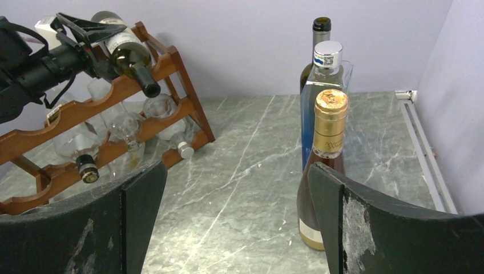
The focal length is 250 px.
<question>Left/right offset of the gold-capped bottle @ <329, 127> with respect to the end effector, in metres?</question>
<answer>right: 0.08 m</answer>
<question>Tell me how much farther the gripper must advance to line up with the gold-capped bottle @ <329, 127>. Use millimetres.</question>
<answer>~75 mm</answer>
